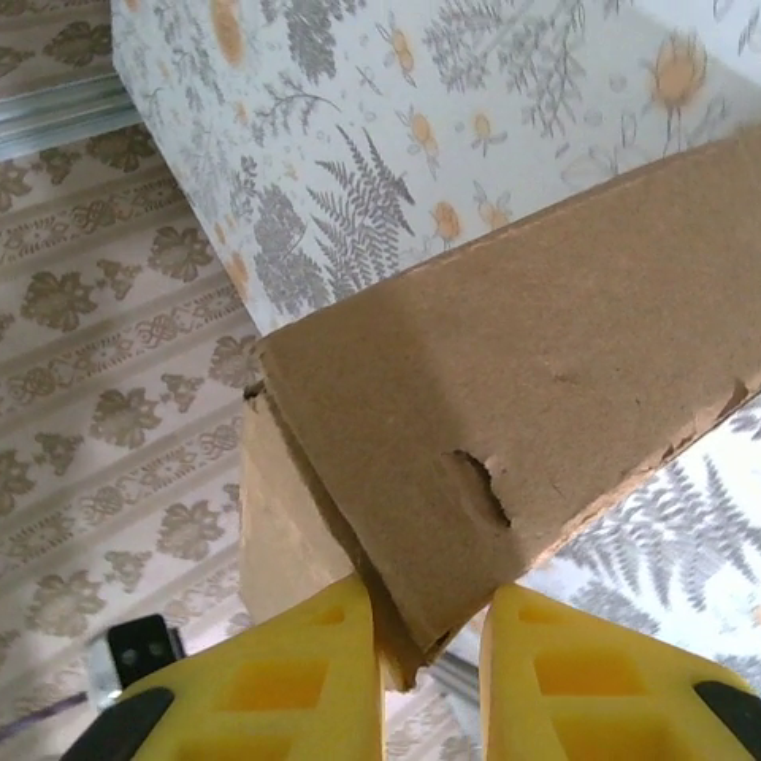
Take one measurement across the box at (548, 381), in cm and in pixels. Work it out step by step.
Physical size ≈ 5.1 cm
Endpoints: (444, 254), (633, 486)
Size in the image = sqrt((633 - 444)^2 + (486 - 254)^2) = 299 px
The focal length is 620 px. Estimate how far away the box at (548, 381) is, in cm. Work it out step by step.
Distance = focal length * physical size / size in the image = 620 * 5.1 / 299 = 10.6 cm
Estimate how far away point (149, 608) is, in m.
0.648
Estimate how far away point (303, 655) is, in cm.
7.1
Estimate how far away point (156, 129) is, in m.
0.614
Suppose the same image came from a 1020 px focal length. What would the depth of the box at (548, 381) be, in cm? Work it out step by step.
Distance = focal length * physical size / size in the image = 1020 * 5.1 / 299 = 17.4 cm
